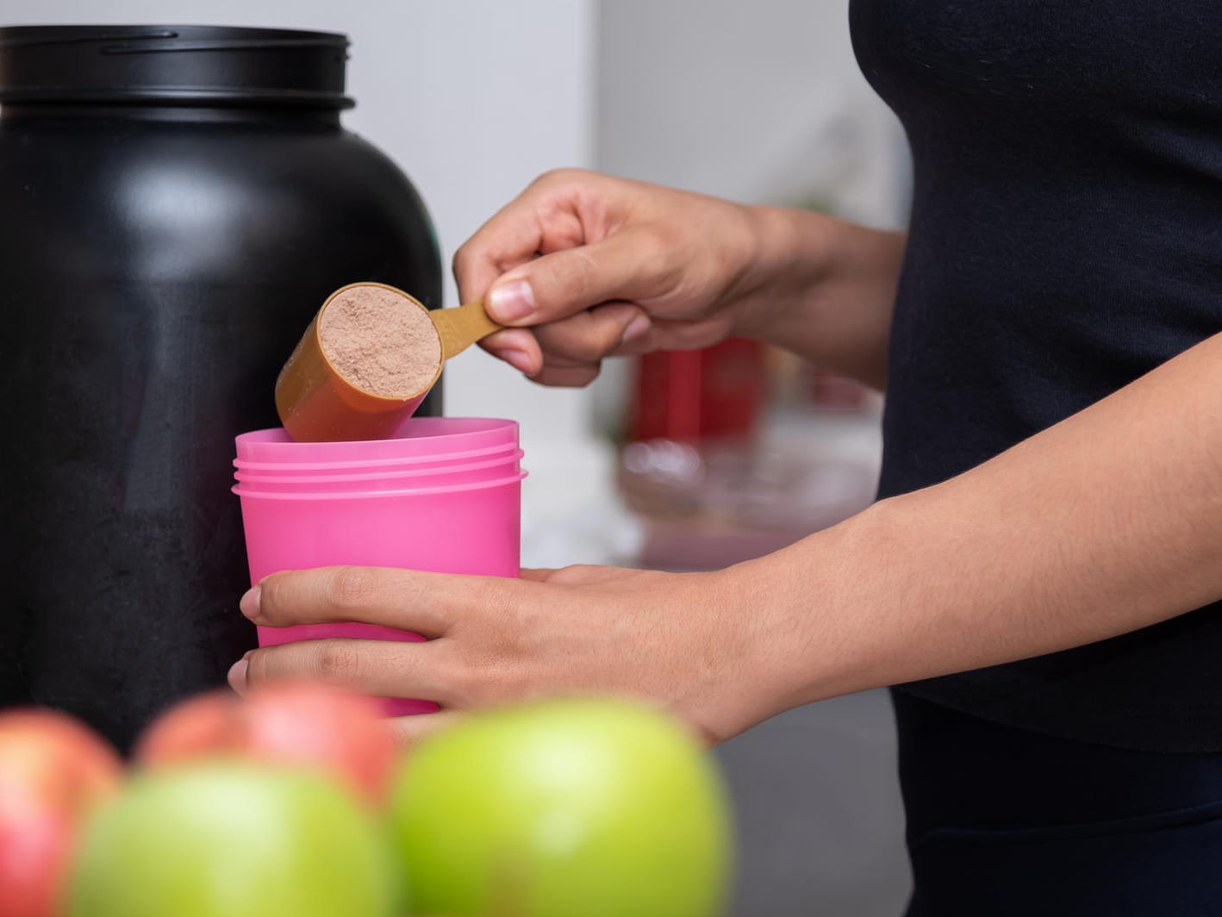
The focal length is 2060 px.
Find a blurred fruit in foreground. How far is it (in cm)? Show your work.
Pixel: (281, 734)
Edge pixels: (152, 726), (395, 743)
Span in pixels = √((395 − 152)² + (743 − 726)²) = 244 px
Real span ≈ 5.9 cm
Distance = focal length × real span ÷ span in pixels = 2060 × 5.9 ÷ 244 = 49.8 cm
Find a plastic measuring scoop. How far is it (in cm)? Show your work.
Pixel: (344, 396)
Edge pixels: (283, 419), (483, 313)
Span in pixels = √((483 − 283)² + (419 − 313)²) = 226 px
Real span ≈ 8.3 cm
Distance = focal length × real span ÷ span in pixels = 2060 × 8.3 ÷ 226 = 75.7 cm
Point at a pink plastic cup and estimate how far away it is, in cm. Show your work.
Pixel: (382, 522)
Edge pixels: (245, 533), (518, 511)
Span in pixels = √((518 − 245)² + (533 − 511)²) = 274 px
Real span ≈ 9.6 cm
Distance = focal length × real span ÷ span in pixels = 2060 × 9.6 ÷ 274 = 72.2 cm
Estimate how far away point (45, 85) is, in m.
0.787
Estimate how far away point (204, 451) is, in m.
0.770
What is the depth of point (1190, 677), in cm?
83.2
